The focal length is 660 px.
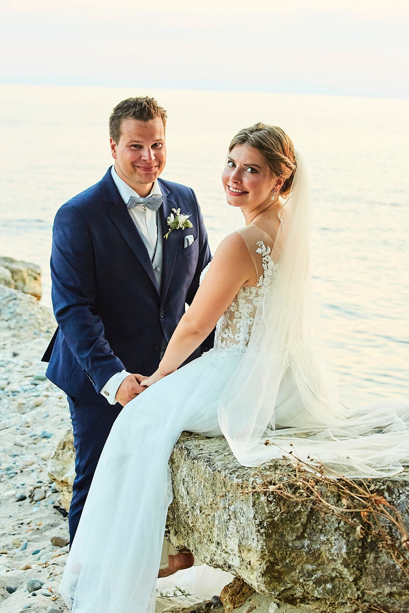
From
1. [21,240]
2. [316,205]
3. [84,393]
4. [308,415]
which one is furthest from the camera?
[316,205]

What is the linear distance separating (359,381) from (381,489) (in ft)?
27.5

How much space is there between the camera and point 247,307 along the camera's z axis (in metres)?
3.47

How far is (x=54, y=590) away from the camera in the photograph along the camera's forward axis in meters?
4.15

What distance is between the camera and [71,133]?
151 feet

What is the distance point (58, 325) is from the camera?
13.3 feet

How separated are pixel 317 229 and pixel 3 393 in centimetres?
1485

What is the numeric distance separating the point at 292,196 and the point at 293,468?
5.10 ft

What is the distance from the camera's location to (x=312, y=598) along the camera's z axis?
2551 millimetres

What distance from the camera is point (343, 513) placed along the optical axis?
8.13 ft

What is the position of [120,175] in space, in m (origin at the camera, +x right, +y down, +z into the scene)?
(-0.53, -0.83, 4.14)

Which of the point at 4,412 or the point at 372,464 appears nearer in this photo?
the point at 372,464

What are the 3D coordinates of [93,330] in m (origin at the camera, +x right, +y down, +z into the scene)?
(-0.65, 0.14, 3.82)

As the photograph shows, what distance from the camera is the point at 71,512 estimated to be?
4135 mm

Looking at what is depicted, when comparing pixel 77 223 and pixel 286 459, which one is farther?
pixel 77 223

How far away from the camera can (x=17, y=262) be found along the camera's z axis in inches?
536

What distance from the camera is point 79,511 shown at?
13.4ft

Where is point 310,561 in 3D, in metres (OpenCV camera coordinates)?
(0.41, 0.99, 2.52)

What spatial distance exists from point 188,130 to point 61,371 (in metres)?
41.8

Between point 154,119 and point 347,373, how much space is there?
311 inches

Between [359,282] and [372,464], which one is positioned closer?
[372,464]

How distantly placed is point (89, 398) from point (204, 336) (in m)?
0.99

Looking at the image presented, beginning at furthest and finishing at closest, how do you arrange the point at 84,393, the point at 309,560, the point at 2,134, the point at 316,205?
the point at 2,134 > the point at 316,205 > the point at 84,393 > the point at 309,560
